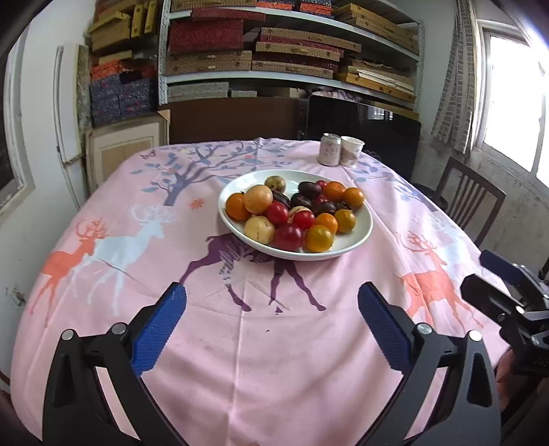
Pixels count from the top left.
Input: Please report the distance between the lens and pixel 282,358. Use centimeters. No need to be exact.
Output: 18 cm.
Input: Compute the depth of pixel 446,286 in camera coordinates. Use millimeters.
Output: 240 mm.
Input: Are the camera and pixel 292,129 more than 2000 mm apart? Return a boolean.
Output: False
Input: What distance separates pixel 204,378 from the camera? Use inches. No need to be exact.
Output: 6 in.
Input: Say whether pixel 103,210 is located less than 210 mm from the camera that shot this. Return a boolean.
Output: False
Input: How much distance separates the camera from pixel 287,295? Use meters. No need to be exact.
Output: 0.24 m.
